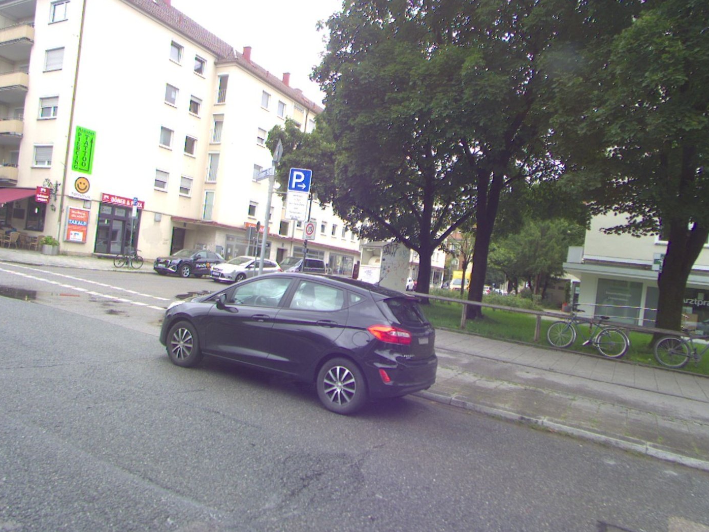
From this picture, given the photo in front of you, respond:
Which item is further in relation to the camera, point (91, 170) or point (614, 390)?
point (91, 170)

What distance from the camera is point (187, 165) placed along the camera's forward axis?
34.6 meters

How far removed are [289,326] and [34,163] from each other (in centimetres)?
3015

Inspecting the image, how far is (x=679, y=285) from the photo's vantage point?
41.3ft

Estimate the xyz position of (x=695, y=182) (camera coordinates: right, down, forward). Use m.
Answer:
(7.51, -1.76, 11.29)

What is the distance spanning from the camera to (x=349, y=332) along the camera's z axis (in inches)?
222

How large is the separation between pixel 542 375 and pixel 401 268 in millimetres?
7680

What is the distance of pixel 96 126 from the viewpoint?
28418 millimetres

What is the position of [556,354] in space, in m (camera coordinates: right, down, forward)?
(4.51, 1.92, 11.33)

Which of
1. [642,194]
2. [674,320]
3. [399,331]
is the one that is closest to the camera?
[399,331]

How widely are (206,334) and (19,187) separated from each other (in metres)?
29.4

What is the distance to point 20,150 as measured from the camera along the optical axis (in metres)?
32.1

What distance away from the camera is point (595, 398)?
7.88m

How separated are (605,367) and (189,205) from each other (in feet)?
99.5

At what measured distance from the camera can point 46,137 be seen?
28507 mm

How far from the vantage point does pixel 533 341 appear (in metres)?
12.7

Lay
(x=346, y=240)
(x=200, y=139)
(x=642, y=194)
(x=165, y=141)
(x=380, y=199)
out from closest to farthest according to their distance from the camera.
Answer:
(x=642, y=194)
(x=380, y=199)
(x=165, y=141)
(x=200, y=139)
(x=346, y=240)

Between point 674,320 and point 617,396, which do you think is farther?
point 674,320

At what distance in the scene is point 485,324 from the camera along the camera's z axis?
15156 mm

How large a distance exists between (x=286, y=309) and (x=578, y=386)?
5.32m

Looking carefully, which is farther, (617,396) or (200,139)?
(200,139)

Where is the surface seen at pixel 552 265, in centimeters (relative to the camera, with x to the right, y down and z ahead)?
(1510, -3, 3876)

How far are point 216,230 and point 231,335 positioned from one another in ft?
99.1
